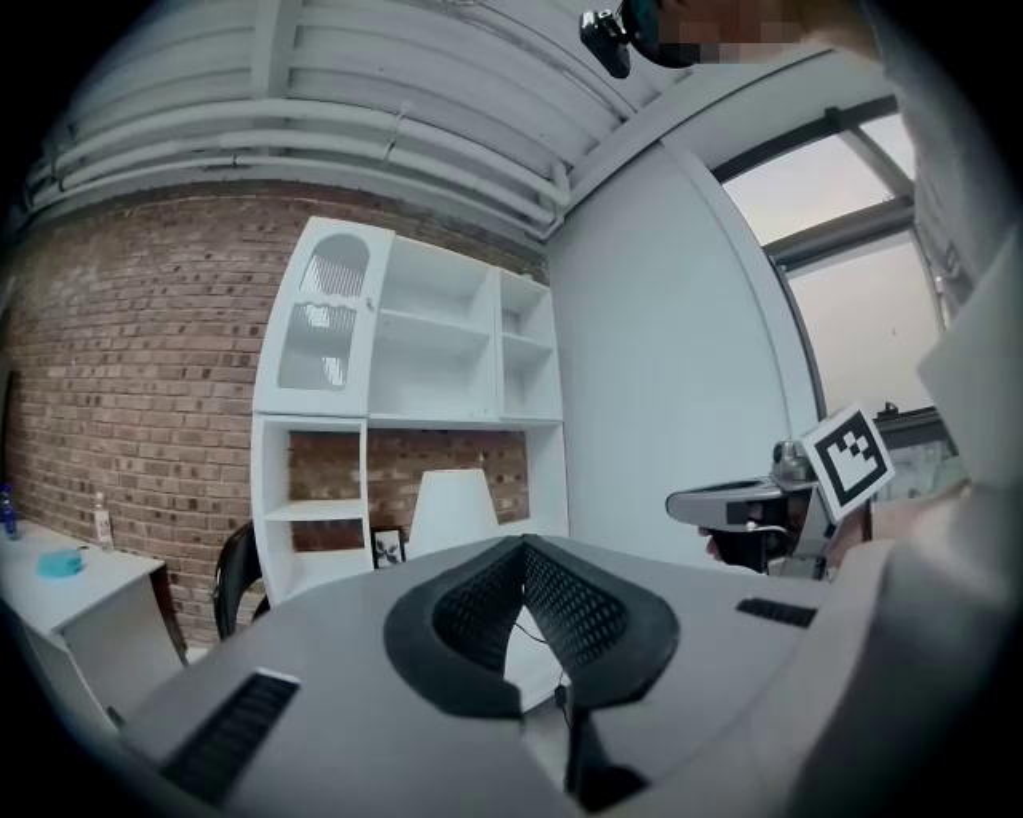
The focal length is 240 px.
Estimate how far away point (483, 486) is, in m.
0.558
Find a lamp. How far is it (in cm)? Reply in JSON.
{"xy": [453, 507], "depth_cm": 48.9}
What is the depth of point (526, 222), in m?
1.282
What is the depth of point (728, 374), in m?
0.696
